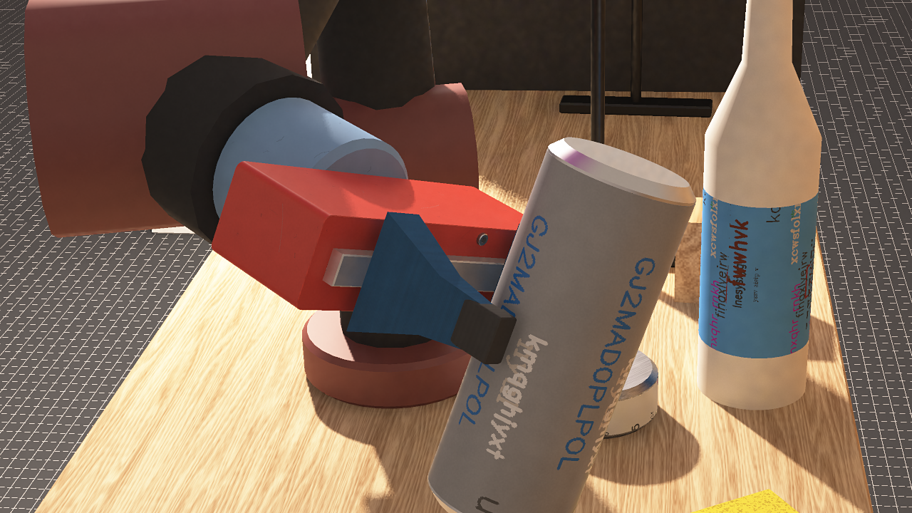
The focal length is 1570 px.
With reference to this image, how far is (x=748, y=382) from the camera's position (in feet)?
3.516

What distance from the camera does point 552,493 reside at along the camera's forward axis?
20.99 inches

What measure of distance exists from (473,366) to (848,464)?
0.542m

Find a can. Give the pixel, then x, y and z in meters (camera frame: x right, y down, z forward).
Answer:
(563,330), at (0.035, 0.024, 0.515)

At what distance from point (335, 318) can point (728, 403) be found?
291 mm

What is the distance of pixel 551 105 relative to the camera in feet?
5.570

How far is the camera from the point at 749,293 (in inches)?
41.16

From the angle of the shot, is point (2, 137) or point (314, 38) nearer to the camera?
point (314, 38)

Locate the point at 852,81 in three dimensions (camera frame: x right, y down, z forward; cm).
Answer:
(93.8, -41.4, 371.1)

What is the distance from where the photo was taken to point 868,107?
11.586 ft

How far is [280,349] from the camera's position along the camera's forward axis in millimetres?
1187

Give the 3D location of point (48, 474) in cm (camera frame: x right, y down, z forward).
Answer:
(-57.1, 30.6, 219.9)

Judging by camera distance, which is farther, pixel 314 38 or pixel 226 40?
pixel 314 38

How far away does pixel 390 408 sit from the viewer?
1.098m

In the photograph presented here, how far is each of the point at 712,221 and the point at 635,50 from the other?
24.56 inches

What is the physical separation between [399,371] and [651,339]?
8.36 inches

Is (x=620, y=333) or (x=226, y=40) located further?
(x=226, y=40)

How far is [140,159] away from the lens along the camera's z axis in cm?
64.1
